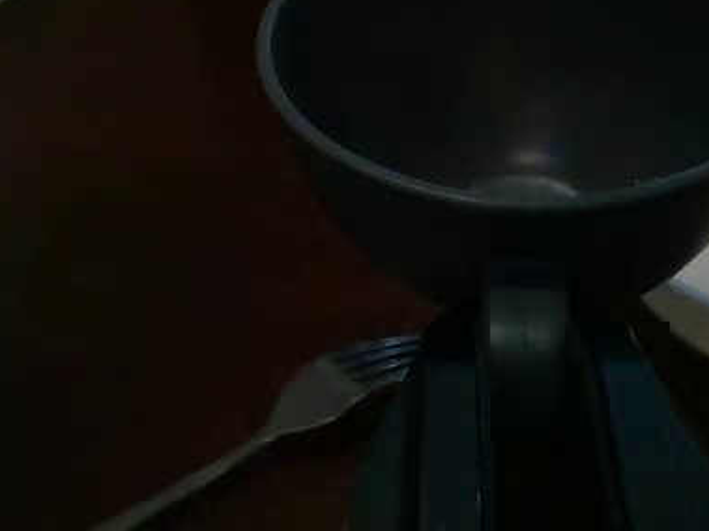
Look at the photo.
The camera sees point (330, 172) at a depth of 10 centimeters.
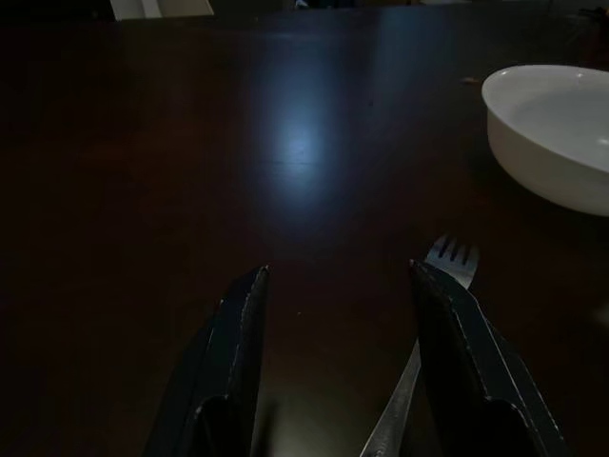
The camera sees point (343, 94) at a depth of 38 centimeters.
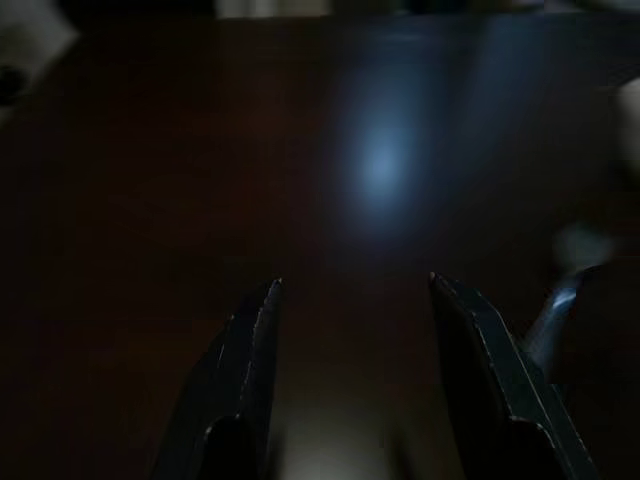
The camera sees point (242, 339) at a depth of 8 centimeters.
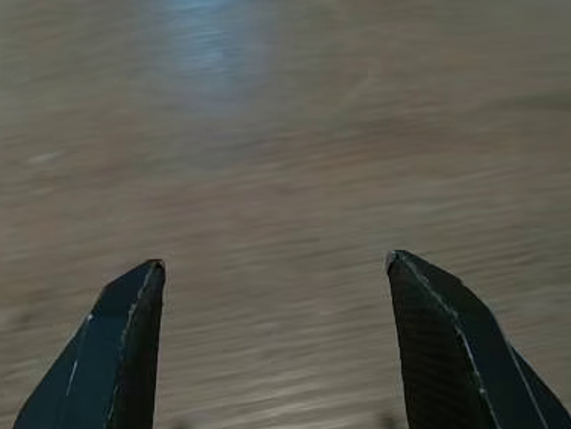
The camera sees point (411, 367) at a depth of 10 centimeters.
